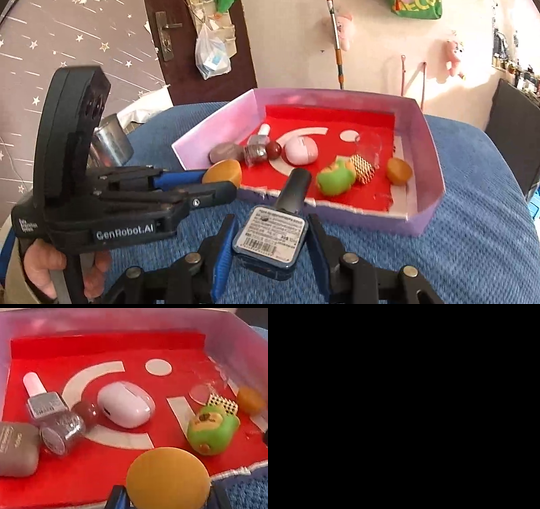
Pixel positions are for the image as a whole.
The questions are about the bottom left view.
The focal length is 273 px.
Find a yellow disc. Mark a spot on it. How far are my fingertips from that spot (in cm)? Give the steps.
Where the fingertips would meet: at (166, 496), depth ≈ 13.1 cm
Yellow disc: at (167, 485), depth ≈ 11.6 cm
Forward = object depth - fingertip depth = 11.6 - 13.1 = -1.5 cm
Right of the fingertips ≈ 0.1 cm
Down from the fingertips ≈ -0.8 cm
Distance = √(forward² + right² + down²) = √((-1.5)² + 0.1² + (-0.8)²) = 1.7 cm
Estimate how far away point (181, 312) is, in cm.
33.4
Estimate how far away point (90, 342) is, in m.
0.311
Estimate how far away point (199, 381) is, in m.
0.327
